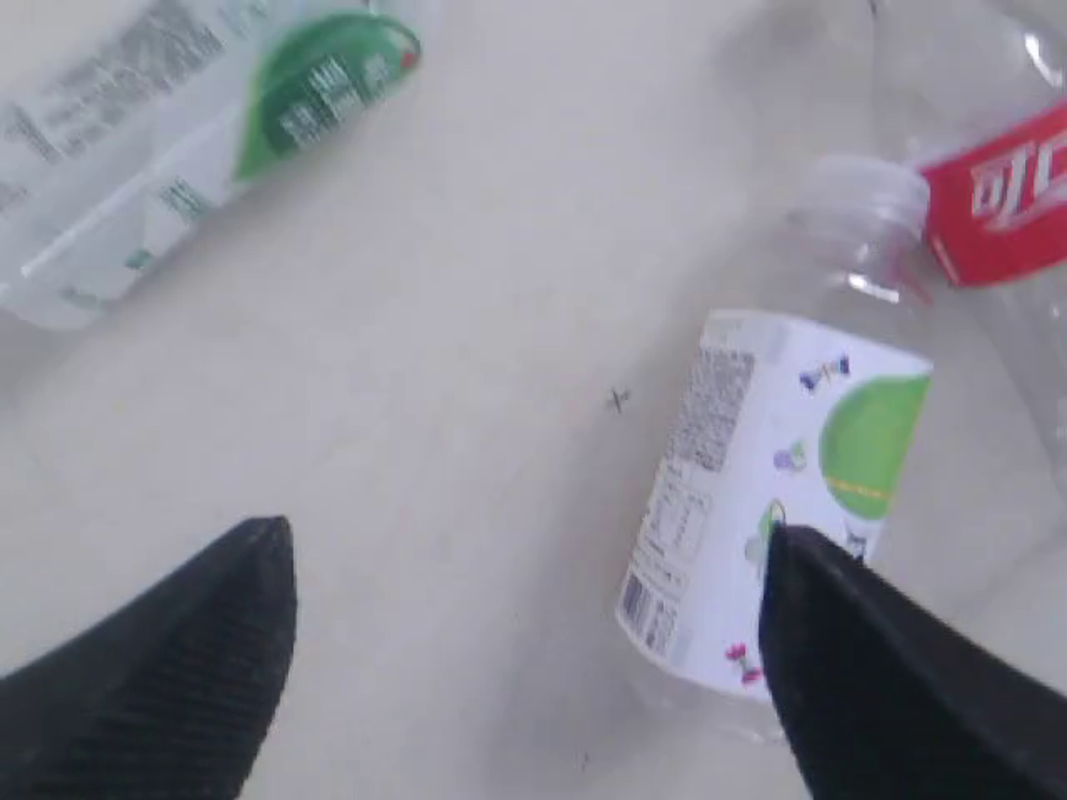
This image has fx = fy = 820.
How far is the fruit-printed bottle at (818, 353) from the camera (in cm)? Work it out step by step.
True span ≈ 17.0 cm
Edge pixels: (706, 696), (881, 162)
Span in the image = √((881 − 706)² + (696 − 162)²) = 562 px
Depth = focal length × true span ÷ span in the image = 820 × 17.0 ÷ 562 = 24.8 cm
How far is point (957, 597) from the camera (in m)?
0.312
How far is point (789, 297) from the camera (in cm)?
25.8
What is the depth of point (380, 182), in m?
0.274
